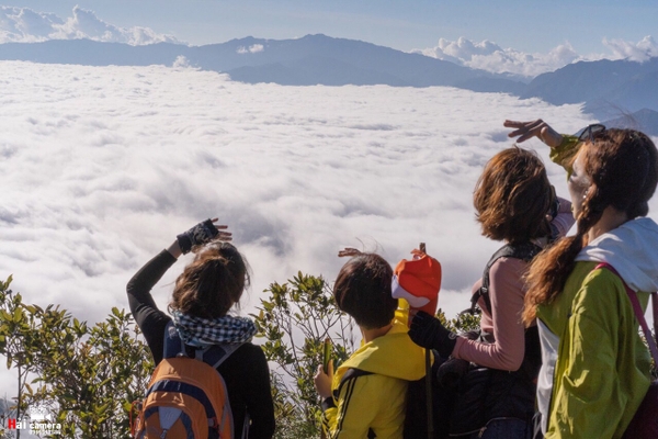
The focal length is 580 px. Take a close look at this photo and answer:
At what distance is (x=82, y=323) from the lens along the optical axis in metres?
3.83

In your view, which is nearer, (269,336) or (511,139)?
(511,139)

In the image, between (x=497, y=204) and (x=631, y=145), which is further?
(x=497, y=204)

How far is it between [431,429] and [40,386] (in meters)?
3.05

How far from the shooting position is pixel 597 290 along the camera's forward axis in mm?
1606

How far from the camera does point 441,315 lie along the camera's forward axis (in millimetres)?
4199

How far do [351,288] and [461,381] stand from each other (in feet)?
1.75

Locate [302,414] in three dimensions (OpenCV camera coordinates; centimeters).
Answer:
(-18, 132, 392)

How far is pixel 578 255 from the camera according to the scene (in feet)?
5.65

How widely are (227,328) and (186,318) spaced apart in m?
0.16

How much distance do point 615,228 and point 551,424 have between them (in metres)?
0.61

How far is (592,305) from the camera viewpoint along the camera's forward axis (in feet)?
5.24

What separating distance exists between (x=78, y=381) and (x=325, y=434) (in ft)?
6.52

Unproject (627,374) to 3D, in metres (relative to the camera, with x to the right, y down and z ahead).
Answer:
(0.85, 0.44, 1.64)

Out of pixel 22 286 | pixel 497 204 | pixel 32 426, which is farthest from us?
pixel 22 286

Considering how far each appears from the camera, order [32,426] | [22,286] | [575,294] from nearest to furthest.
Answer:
[575,294] → [32,426] → [22,286]

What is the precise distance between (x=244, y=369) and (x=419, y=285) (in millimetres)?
749

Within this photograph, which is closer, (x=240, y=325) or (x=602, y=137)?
(x=602, y=137)

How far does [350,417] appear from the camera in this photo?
2.12 meters

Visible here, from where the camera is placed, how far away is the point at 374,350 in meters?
2.17

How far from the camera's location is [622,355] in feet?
5.37

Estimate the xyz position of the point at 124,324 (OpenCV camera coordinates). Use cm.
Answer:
(-139, 71, 393)

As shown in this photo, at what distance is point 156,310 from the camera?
2469mm
